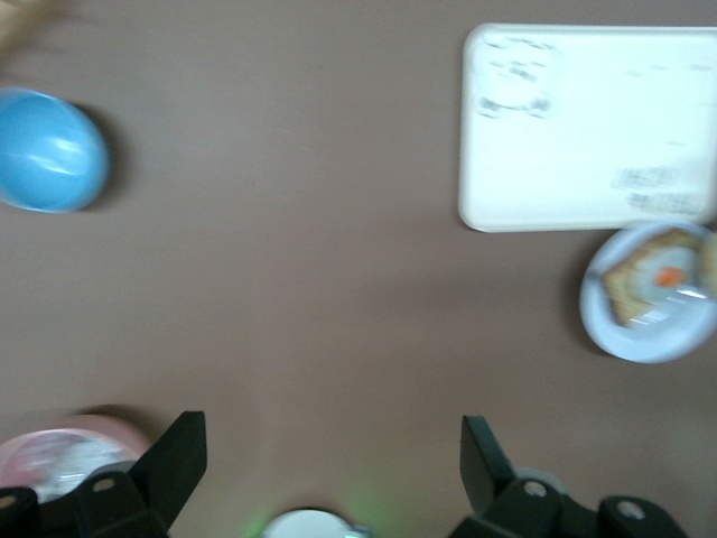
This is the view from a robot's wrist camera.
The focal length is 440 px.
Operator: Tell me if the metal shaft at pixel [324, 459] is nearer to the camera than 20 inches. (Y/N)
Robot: not visible
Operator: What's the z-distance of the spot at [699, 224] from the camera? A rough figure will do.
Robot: 26 inches
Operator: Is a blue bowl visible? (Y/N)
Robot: Y
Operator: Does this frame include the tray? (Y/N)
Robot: Y
